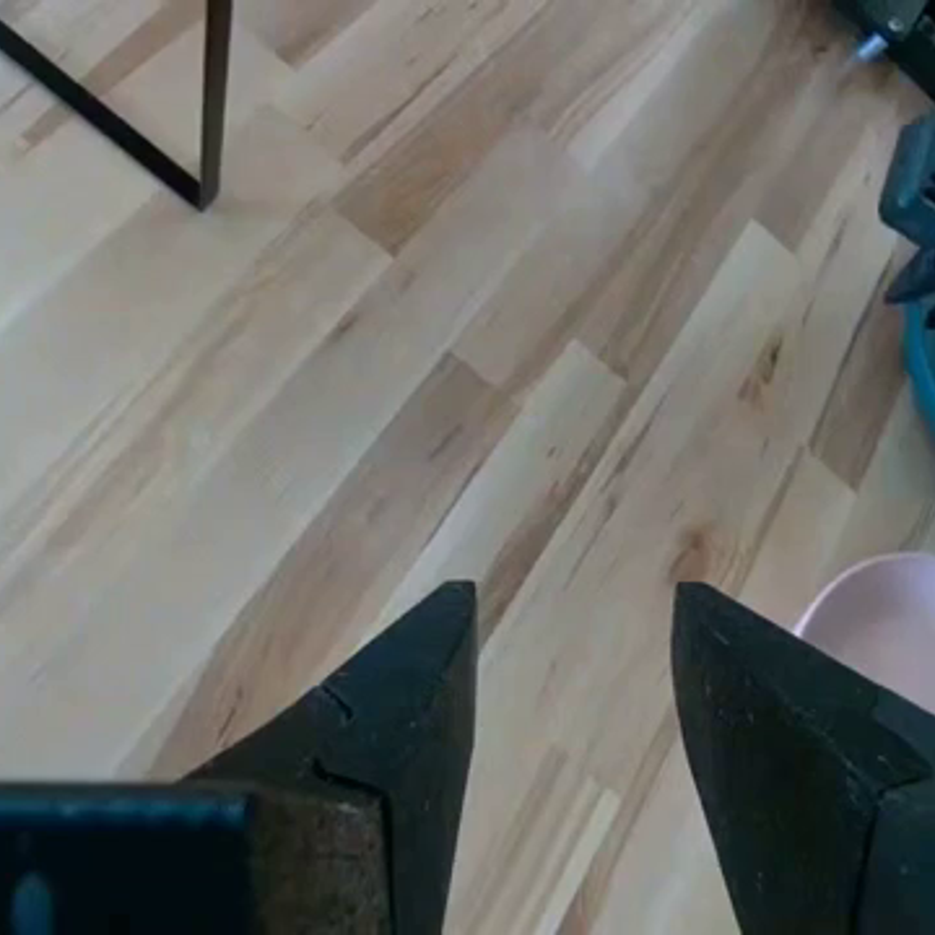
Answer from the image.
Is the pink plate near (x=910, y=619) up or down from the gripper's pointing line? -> Shift down.
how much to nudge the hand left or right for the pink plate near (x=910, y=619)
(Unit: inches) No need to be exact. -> Should be 8 inches right.
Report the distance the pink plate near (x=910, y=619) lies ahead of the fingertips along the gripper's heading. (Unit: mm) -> I'd say 297 millimetres.
